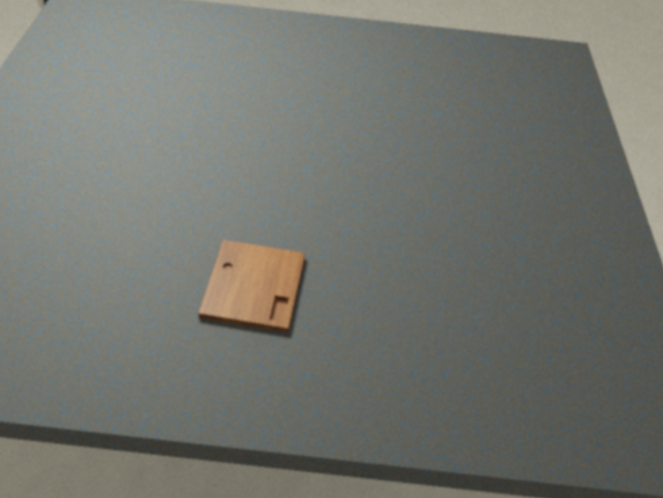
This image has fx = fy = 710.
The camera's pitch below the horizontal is 48 degrees.
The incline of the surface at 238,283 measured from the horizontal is 0 degrees.
